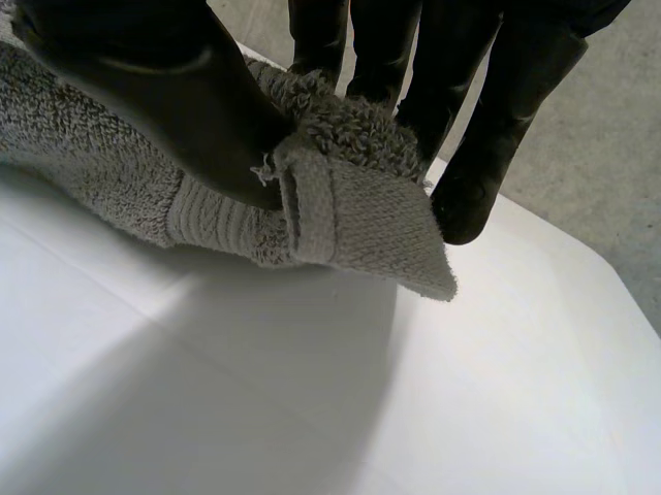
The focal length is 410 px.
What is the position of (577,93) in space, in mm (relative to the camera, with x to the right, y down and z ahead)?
(332, -200, 533)

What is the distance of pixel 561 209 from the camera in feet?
1.943

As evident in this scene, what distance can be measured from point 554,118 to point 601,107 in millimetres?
56

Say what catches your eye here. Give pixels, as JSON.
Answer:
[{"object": "towel", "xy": [351, 217]}]

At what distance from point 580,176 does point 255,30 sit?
1.756ft

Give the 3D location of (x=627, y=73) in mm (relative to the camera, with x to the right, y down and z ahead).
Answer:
(379, -216, 509)

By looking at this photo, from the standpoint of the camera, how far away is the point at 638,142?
1.745 ft

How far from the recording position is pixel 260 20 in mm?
632

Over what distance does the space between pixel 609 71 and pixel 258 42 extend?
1.635 ft

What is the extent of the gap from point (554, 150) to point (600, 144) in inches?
2.21

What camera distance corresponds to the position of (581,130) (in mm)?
548

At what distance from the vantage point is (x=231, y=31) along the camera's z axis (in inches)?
25.86

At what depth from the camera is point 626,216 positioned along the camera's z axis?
1.862ft

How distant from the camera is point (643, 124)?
1.715 ft

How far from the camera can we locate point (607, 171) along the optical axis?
0.556 metres
